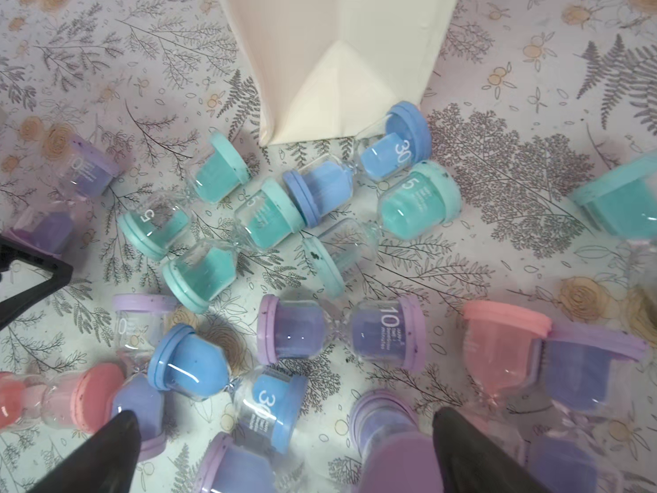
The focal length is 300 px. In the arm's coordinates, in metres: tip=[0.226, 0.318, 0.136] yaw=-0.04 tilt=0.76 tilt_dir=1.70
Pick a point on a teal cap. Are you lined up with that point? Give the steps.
Teal cap: pixel (614, 181)
Where the gripper would land if lowered straight down: (310, 389)
Gap right in the picture ≈ 0.184 m
Gap up in the picture ≈ 0.114 m
Picture right, in the arm's axes = (cos(yaw), sin(yaw)) = (cos(-0.04), sin(-0.04)) = (0.999, -0.040)
Picture up, in the arm's axes = (-sin(yaw), cos(yaw)) = (0.040, 0.999)
Move = gap right * picture right + gap up * picture up = 0.184 * (0.999, -0.040) + 0.114 * (0.040, 0.999) = (0.188, 0.107) m
Target = tip + move = (0.226, 0.318) + (0.188, 0.107) = (0.414, 0.425) m
Distance to move = sqrt(0.188^2 + 0.107^2) = 0.216 m
Lined up (within 0.02 m)? 0.216 >= 0.02, so no
